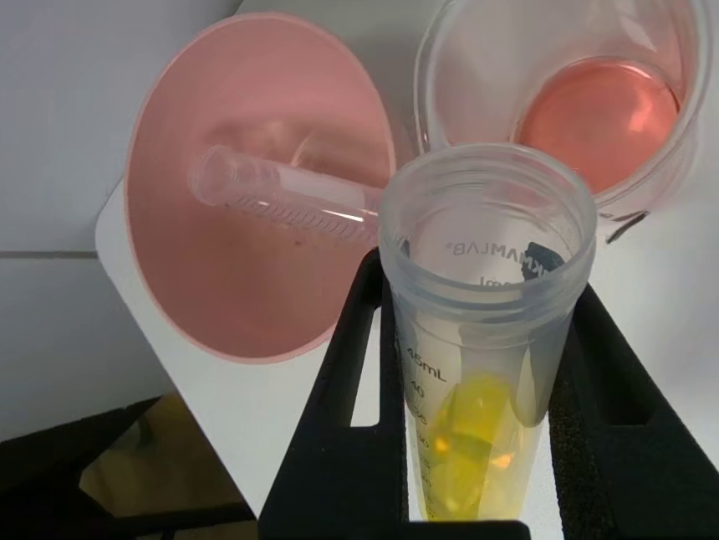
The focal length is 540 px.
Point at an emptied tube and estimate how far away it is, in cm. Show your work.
Location: (308, 200)
Edges: (278, 223), (293, 167)
Apparent span = √((293 - 278)² + (223 - 167)²) = 58 px
Physical span ≈ 3.0 cm
Depth = focal length · physical span / apparent span = 540 · 3.0 / 58 = 27.9 cm
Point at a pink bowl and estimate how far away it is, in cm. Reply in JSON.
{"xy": [267, 83], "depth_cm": 26.6}
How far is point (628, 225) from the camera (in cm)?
24.0
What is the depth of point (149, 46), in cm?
30.4
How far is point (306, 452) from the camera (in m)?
0.07
